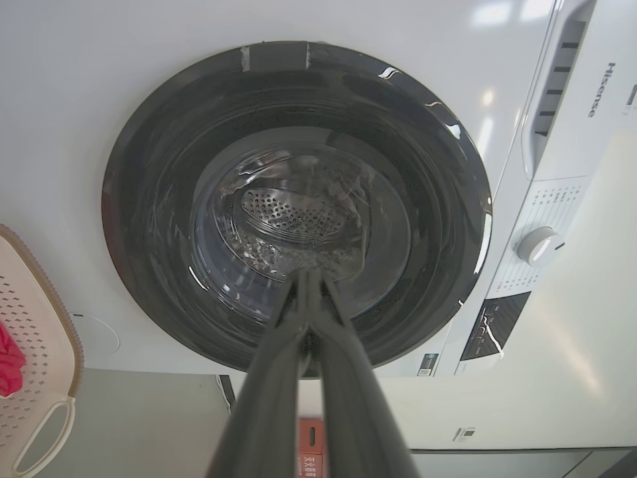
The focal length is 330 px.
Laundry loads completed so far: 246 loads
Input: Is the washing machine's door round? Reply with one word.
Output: Yes
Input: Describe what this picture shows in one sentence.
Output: A gripper reaches toward the closed round door of a white front-loading Hisense washing machine, with a perforated laundry basket holding something pinkish-red at the left edge.
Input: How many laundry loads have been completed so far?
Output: So far, 246 loads have been completed.
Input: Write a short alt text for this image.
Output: A gripper in front of a white washing machine with a dark round door.
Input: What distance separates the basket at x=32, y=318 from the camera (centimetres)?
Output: 43.0 cm.
